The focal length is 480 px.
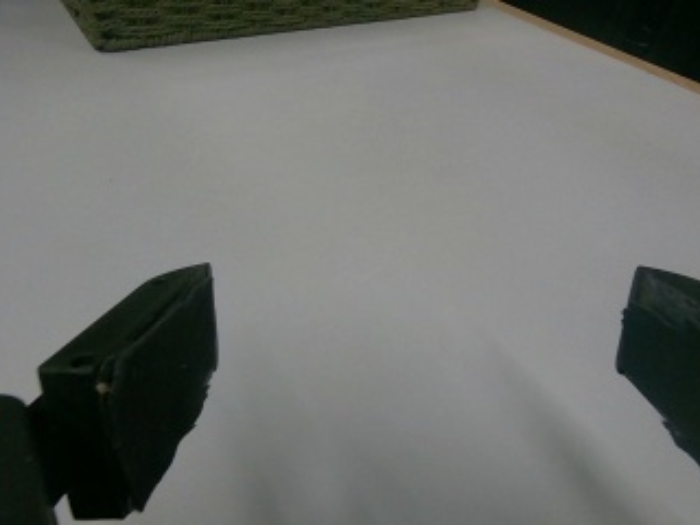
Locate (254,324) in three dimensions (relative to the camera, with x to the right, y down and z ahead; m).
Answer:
(-0.035, 0.023, 0.177)

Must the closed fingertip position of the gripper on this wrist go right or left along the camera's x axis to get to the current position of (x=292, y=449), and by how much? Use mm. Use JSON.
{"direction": "left", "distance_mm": 31}

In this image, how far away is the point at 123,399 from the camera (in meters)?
0.06

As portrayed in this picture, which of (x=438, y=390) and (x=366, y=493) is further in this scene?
(x=438, y=390)

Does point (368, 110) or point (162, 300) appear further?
point (368, 110)

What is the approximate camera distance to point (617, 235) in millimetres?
231

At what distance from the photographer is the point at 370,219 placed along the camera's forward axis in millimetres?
225

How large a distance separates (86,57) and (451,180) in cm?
27.0

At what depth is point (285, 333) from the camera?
6.88 inches

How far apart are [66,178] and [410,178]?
0.559 ft

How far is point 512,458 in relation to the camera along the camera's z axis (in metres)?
0.15

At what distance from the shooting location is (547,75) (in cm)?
38.3

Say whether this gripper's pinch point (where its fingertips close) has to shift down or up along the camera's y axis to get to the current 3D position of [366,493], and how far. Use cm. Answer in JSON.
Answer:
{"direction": "down", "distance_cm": 6.0}

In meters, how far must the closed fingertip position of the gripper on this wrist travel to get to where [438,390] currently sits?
0.07

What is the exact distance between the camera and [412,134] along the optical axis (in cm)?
29.1

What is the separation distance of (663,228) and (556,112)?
129mm

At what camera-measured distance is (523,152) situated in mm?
285

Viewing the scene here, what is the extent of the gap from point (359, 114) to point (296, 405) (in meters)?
0.21

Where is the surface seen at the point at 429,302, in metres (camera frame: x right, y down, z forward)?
(0.032, 0.016, 0.191)

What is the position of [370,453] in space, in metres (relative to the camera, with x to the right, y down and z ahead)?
(0.006, 0.058, 0.145)

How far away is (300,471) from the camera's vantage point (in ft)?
0.46

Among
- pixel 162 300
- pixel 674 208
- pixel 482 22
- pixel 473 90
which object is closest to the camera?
pixel 162 300

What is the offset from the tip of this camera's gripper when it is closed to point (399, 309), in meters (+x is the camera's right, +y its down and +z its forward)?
(0.006, 0.012, 0.076)

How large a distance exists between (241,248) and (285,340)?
0.05 meters

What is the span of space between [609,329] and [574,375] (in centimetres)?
3.2

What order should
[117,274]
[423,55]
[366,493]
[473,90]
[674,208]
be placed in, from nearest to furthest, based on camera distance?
[366,493]
[117,274]
[674,208]
[473,90]
[423,55]

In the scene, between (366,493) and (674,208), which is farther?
(674,208)
